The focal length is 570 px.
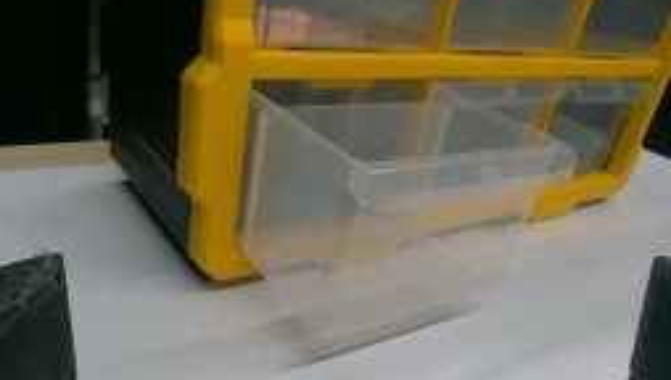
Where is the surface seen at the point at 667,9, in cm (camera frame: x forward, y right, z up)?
(44.2, 24.0, 13.0)

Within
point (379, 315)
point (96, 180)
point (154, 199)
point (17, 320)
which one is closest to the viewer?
point (17, 320)

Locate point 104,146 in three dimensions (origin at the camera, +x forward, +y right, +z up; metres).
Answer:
(0.420, -0.173, 0.032)

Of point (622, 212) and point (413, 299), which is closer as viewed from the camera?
point (413, 299)

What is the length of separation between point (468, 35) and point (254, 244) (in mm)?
169

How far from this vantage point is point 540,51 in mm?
372

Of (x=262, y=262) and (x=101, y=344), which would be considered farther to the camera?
(x=262, y=262)

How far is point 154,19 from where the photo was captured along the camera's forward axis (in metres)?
0.28

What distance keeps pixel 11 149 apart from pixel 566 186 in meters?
0.41

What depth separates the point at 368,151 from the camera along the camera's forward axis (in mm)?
285

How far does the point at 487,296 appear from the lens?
32.3cm

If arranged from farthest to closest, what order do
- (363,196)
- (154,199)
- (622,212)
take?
1. (622,212)
2. (154,199)
3. (363,196)

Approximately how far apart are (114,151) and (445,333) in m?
0.23

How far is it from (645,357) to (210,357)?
0.18 meters

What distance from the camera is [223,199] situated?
0.26 metres

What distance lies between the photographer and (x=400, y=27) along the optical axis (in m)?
0.30

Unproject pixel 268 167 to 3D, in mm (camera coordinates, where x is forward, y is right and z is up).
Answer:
(243, -29, 9)

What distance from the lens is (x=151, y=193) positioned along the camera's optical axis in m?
0.31

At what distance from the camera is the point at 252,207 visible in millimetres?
256

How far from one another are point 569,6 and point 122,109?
10.94 inches

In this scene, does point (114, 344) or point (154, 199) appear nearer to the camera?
point (114, 344)

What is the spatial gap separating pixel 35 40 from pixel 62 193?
30.56 inches

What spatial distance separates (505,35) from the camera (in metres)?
0.35
